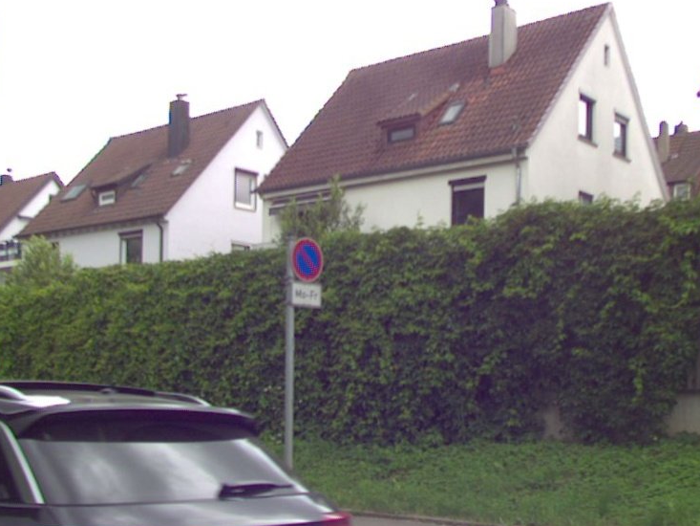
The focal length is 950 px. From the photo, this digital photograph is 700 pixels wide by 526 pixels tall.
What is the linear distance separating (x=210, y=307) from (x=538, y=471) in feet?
21.8

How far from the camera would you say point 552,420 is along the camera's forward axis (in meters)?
12.3

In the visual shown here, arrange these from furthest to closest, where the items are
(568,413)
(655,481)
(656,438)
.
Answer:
(568,413) > (656,438) > (655,481)

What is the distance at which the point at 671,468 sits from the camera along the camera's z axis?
10.3 m

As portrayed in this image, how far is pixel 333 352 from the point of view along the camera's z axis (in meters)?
14.1

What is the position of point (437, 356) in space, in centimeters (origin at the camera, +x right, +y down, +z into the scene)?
(119, 123, 1280)

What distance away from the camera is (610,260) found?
1164 cm

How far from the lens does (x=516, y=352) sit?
40.8 ft

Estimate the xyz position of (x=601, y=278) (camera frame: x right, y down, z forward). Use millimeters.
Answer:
(3074, 205, 11740)

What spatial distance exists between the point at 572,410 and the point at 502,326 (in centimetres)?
139

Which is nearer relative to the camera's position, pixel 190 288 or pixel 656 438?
pixel 656 438

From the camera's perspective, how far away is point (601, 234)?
38.7ft

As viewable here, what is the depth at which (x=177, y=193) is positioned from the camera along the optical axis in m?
36.3

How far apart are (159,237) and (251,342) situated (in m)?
21.3

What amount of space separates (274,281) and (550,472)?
5578 mm

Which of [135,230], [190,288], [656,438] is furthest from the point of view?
[135,230]

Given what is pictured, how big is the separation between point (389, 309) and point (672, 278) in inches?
154

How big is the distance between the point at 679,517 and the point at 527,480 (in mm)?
3260

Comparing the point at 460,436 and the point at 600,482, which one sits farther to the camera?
the point at 460,436

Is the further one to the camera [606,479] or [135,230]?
[135,230]

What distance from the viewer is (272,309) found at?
1516 cm

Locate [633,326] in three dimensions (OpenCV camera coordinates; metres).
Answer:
(3.48, 0.77, 11.68)

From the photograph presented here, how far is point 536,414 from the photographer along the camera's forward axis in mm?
12466
